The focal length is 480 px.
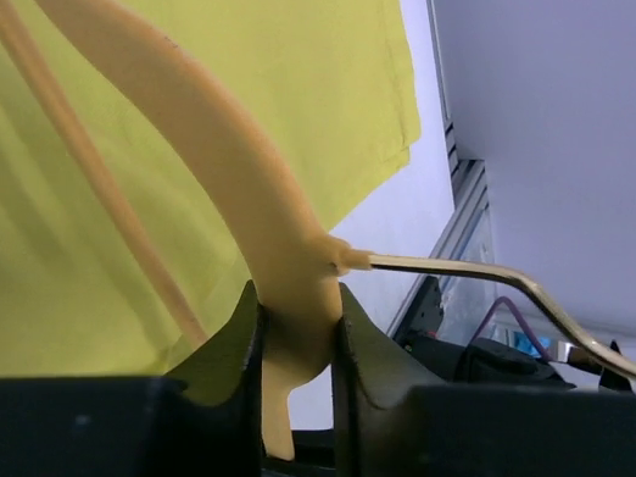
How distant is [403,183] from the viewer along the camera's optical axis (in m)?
0.451

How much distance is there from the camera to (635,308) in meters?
0.692

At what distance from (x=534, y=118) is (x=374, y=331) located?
56.2cm

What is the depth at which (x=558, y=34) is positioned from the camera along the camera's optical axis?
0.507 meters

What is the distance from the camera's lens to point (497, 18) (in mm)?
526

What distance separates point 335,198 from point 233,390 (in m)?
0.256

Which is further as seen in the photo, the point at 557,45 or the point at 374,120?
the point at 557,45

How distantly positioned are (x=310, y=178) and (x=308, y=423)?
189 mm

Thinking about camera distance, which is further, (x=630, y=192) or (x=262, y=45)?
(x=630, y=192)

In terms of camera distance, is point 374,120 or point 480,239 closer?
point 374,120

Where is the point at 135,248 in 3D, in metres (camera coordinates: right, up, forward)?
(-0.075, -0.004, 0.196)

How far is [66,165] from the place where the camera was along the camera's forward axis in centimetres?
17.4

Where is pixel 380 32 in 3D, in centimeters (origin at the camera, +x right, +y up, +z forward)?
(4.5, 14.8, 34.3)

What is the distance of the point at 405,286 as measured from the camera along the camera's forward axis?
0.480 metres

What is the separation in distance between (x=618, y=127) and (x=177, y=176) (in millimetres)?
527

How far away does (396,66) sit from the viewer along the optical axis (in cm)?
36.9

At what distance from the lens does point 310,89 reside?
11.29 inches

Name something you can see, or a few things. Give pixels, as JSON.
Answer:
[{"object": "metal hook", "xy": [492, 275]}]
